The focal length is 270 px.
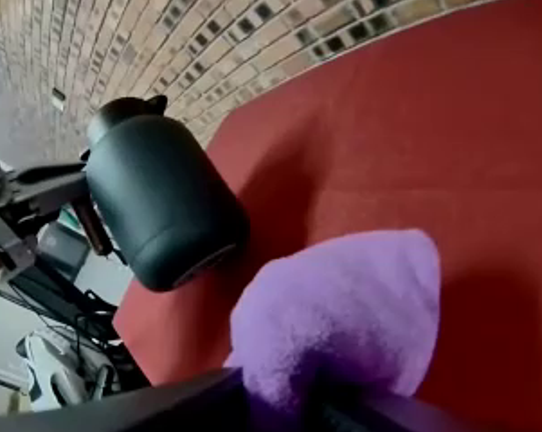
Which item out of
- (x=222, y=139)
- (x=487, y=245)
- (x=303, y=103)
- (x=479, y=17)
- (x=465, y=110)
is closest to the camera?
(x=487, y=245)

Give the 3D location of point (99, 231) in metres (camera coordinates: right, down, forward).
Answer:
(-0.218, 0.017, 0.313)

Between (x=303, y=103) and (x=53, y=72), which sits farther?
(x=53, y=72)

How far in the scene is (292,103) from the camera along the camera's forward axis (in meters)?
0.460

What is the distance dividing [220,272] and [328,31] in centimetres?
67.1

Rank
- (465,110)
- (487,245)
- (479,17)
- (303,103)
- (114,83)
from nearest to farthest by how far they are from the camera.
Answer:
(487,245) → (465,110) → (479,17) → (303,103) → (114,83)

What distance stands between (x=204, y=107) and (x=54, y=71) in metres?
0.986

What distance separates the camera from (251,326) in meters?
0.098

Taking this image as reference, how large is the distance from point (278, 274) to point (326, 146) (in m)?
0.246

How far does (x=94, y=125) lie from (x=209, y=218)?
19.1 cm

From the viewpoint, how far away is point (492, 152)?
171 mm

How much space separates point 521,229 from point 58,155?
3581 millimetres

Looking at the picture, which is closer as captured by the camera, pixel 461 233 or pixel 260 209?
pixel 461 233

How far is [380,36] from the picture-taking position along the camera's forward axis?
0.589 meters

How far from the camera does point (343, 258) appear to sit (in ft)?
0.355

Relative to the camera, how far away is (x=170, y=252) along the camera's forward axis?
0.734 ft

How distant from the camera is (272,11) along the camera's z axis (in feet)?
2.089

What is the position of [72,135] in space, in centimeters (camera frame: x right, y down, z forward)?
(-161.4, -67.2, 190.3)

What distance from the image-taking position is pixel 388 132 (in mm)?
262

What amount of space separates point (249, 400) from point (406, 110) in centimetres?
29.3

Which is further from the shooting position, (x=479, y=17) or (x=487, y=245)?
(x=479, y=17)

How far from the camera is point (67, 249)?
4976 millimetres

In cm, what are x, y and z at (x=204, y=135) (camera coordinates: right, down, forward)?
(-33.1, -40.0, 130.7)
